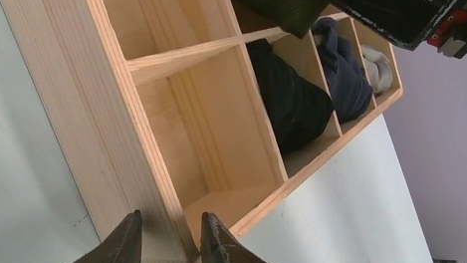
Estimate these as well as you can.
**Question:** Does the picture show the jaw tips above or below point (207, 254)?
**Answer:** above

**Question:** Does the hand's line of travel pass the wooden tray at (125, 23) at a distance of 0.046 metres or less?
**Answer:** yep

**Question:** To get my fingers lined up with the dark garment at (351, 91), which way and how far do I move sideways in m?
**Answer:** 0.121 metres to the right

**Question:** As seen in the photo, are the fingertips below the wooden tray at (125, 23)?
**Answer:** yep

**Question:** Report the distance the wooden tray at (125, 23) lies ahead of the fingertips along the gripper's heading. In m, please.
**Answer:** 0.109 metres

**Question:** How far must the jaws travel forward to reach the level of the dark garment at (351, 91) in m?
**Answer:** 0.129 metres

